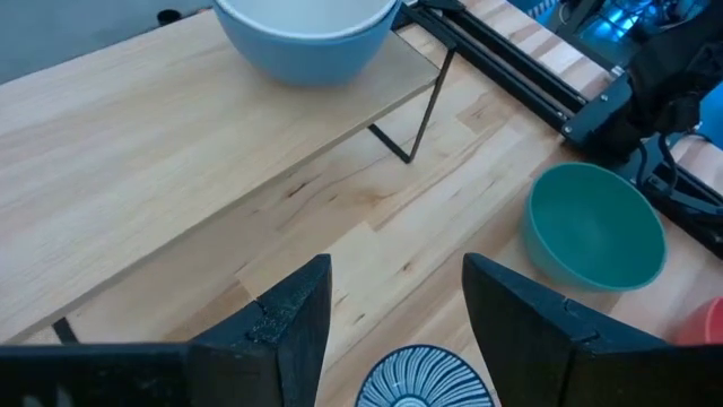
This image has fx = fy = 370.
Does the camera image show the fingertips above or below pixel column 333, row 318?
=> above
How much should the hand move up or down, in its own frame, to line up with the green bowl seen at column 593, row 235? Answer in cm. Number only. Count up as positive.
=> -13.4
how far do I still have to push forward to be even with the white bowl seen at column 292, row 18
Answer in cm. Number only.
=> 25.8
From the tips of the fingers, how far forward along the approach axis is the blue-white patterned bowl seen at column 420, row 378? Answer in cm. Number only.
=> 16.8
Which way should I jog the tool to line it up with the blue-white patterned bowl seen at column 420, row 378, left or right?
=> right
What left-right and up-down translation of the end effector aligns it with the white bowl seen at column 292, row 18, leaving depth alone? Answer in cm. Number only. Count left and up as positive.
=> [7.5, 10.2]
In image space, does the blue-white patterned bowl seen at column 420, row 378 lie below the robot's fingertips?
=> yes
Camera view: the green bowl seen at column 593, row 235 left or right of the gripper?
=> right
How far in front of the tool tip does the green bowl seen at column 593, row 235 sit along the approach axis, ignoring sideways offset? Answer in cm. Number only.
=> 32.2
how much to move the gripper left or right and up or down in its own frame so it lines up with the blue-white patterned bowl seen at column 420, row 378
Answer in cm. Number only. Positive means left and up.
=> [-4.1, -21.0]
